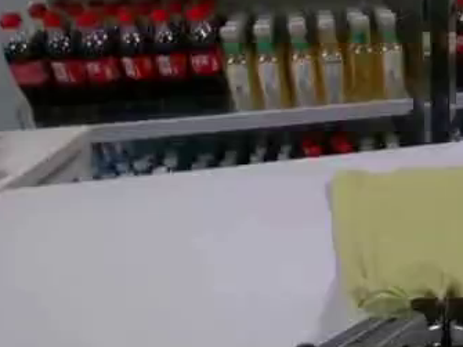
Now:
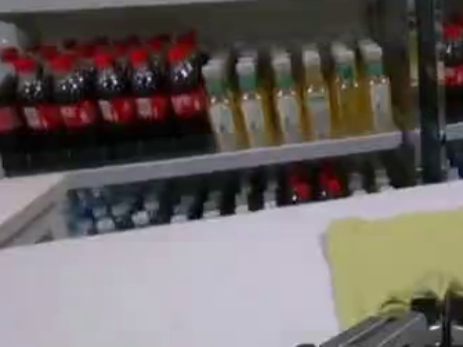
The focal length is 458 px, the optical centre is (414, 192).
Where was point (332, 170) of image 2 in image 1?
[344, 134]
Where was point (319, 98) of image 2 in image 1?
[334, 63]
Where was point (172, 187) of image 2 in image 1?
[190, 144]
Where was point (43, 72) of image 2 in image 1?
[70, 28]
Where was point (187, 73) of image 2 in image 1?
[206, 34]
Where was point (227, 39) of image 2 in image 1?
[246, 2]
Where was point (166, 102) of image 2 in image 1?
[185, 61]
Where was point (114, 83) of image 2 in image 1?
[136, 41]
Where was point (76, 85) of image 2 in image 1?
[101, 41]
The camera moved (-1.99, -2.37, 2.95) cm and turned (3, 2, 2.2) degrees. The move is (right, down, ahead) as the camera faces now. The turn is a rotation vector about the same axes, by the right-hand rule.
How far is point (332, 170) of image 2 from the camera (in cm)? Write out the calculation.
In image 1: (344, 134)
Lens distortion: small
Without the rotation = (344, 134) rotated by (-3, -2, -2.2) degrees = (326, 161)
Disparity in y = 161 - 170 = -9 px, too small to triangulate
Depth by eye: about 120.9 cm
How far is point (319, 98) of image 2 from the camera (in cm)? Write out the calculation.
In image 1: (334, 63)
Lens distortion: small
Without the rotation = (334, 63) rotated by (-3, -2, -2.2) degrees = (314, 91)
Disparity in y = 91 - 98 = -7 px, too small to triangulate
Depth by eye: about 104.7 cm
